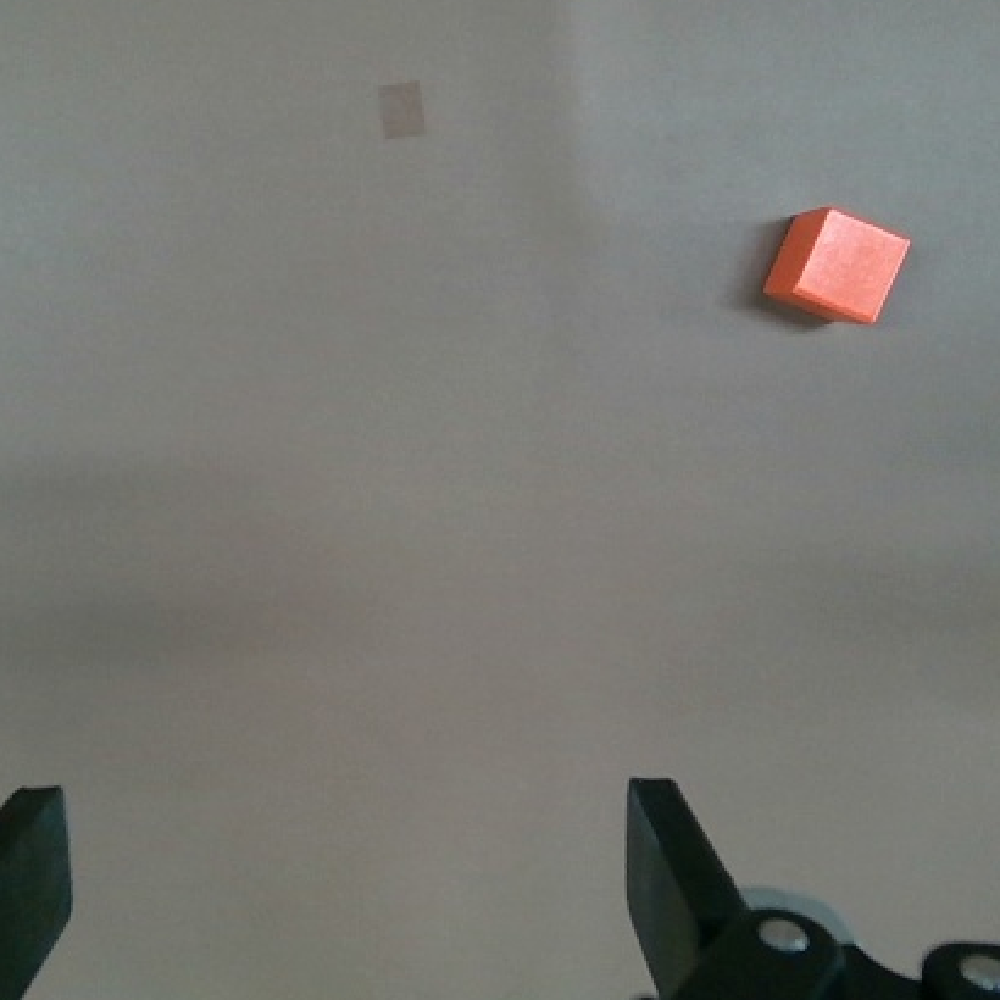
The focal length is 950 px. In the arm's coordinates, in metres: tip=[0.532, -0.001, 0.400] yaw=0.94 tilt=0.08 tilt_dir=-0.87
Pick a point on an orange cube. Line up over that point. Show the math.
Orange cube: pixel (835, 267)
Spot straight below the gripper: (408, 433)
Gap right in the image: about 0.229 m
Gap up in the image: about 0.092 m
Image right, in the arm's axes = (cos(yaw), sin(yaw)) = (cos(0.94), sin(0.94)) = (0.590, 0.808)
Image up, in the arm's axes = (-sin(yaw), cos(yaw)) = (-0.808, 0.590)
Move = gap right * image right + gap up * image up = 0.229 * (0.590, 0.808) + 0.092 * (-0.808, 0.590) = (0.061, 0.239) m
Goal = tip + move = (0.532, -0.001) + (0.061, 0.239) = (0.593, 0.238) m
Length of the move = sqrt(0.061^2 + 0.239^2) = 0.247 m
Lined up to begin with (within 0.02 m)? 0.247 >= 0.02, so no
